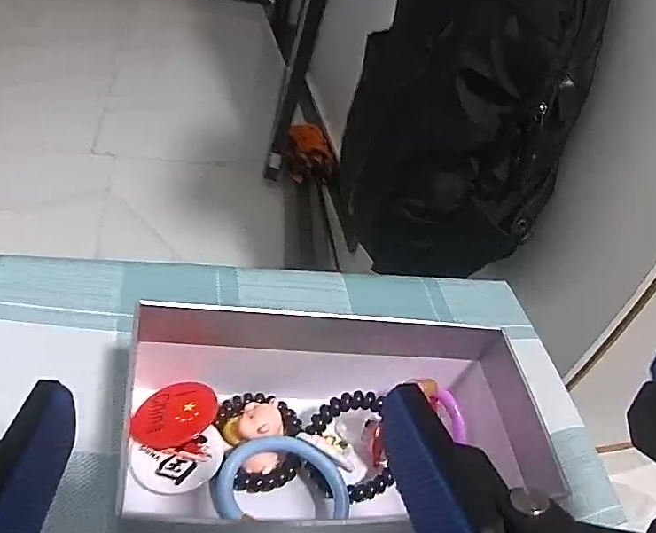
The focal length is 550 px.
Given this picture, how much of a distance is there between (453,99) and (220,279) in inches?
11.01

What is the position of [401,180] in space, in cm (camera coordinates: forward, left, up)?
(55.6, -7.7, 8.7)

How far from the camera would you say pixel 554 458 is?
0.719ft

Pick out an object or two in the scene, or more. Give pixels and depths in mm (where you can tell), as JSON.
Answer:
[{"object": "blue ring", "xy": [281, 475]}, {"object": "red badge", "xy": [170, 413], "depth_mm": 236}]

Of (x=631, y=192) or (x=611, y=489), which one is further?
(x=631, y=192)

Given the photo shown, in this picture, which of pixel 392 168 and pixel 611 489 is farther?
pixel 392 168

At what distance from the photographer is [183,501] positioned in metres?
0.22

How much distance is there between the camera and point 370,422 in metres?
0.26

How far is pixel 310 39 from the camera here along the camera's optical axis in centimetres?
98.8

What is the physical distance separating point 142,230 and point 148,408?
0.79 metres

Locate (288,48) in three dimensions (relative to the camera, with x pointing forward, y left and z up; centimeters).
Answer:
(183.3, 12.0, 77.3)

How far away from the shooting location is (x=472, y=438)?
277mm

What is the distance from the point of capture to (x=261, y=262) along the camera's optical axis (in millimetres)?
1008

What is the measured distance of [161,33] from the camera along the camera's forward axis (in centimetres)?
173.9

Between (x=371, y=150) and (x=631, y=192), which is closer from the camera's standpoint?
(x=631, y=192)

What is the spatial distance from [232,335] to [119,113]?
1.20m

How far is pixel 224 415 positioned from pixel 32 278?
14.1 cm

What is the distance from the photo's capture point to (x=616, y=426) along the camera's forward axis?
67.4cm
